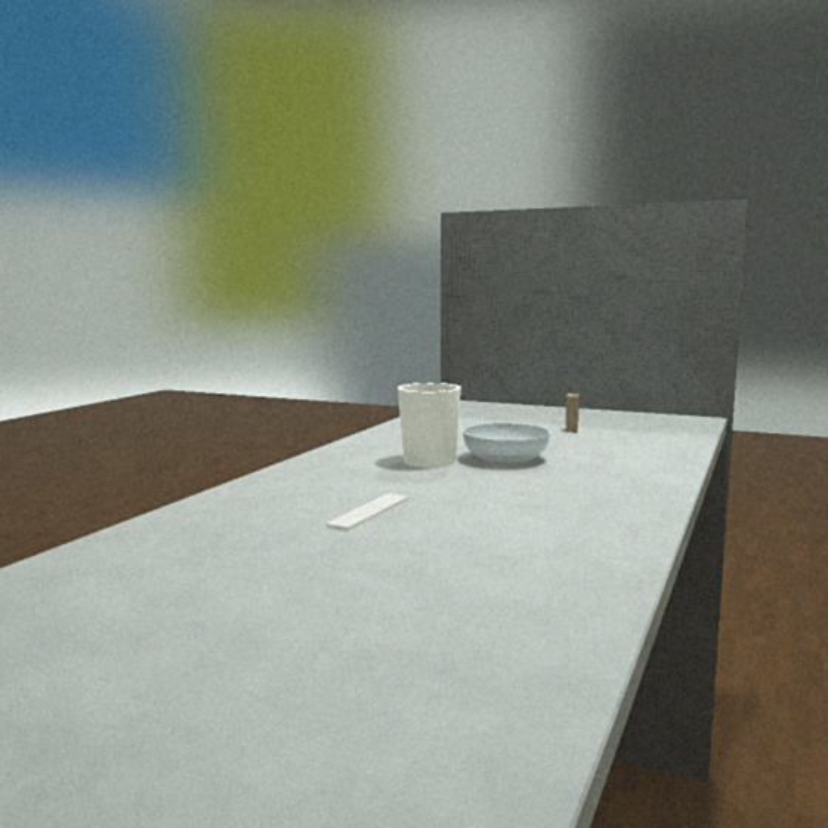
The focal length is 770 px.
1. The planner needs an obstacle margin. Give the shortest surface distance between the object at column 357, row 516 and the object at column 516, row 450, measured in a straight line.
roughly 0.18m
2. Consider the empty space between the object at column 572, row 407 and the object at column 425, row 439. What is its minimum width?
roughly 0.26m
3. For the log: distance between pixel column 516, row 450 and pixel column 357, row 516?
roughly 0.29m
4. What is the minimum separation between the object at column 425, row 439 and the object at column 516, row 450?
roughly 0.01m
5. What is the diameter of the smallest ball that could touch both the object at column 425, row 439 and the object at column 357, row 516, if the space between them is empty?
roughly 0.15m
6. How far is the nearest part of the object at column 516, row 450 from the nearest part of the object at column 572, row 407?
roughly 0.16m
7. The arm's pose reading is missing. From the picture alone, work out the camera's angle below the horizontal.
roughly 10°
